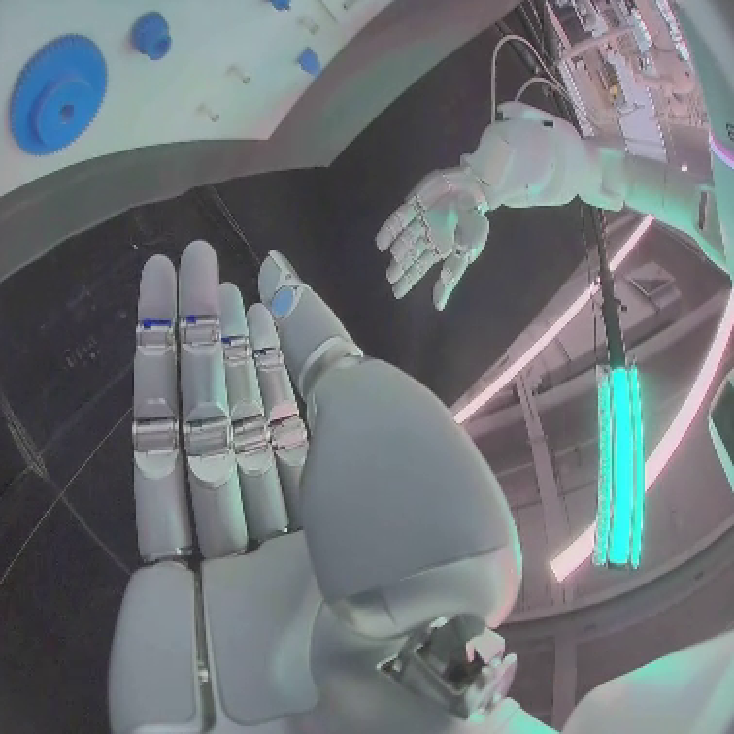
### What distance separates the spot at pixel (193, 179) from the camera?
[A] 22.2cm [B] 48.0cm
[A]

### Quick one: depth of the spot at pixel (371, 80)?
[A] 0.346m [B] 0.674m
[A]

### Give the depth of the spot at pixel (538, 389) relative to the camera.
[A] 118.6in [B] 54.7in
[A]

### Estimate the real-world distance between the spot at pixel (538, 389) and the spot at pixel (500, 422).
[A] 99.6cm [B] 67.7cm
[B]

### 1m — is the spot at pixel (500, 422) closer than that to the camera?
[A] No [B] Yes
[A]

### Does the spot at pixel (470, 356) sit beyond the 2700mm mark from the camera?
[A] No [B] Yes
[A]

